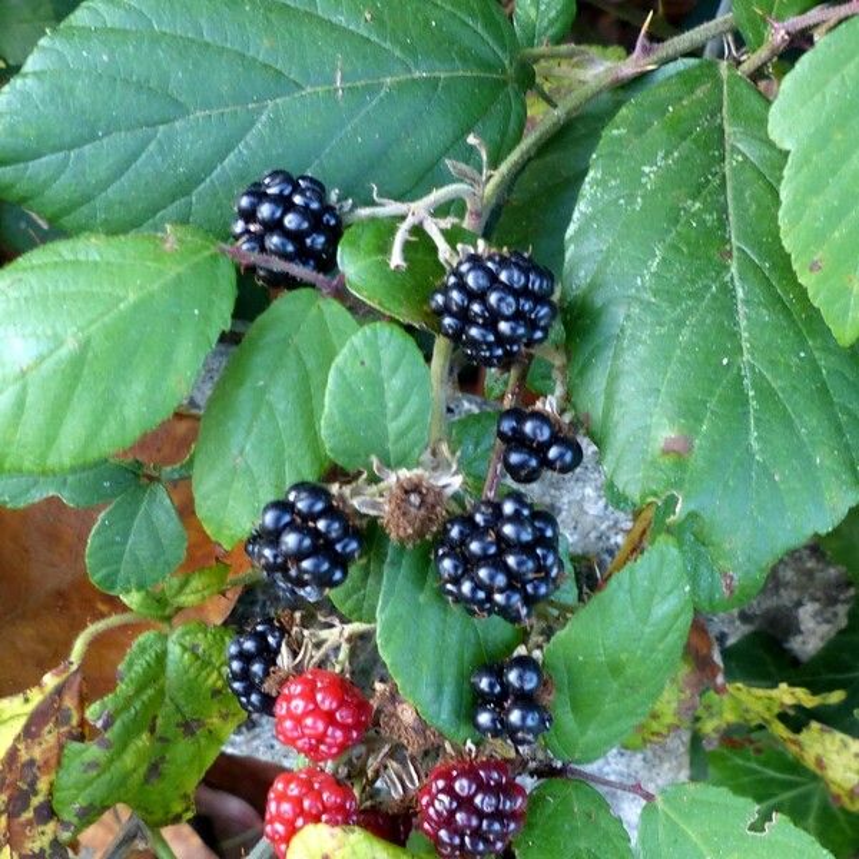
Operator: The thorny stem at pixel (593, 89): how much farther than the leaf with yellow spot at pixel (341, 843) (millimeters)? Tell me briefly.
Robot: Something like 40mm.
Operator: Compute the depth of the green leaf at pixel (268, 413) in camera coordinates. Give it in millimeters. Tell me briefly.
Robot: It's about 255mm away.
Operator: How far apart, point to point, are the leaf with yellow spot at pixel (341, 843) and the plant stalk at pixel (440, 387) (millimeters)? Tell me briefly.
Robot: They're about 70mm apart.
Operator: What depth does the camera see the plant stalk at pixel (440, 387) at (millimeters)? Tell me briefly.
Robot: I'd estimate 256mm.
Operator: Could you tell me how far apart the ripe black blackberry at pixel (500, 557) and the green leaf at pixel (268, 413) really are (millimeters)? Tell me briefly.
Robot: My estimate is 46mm.
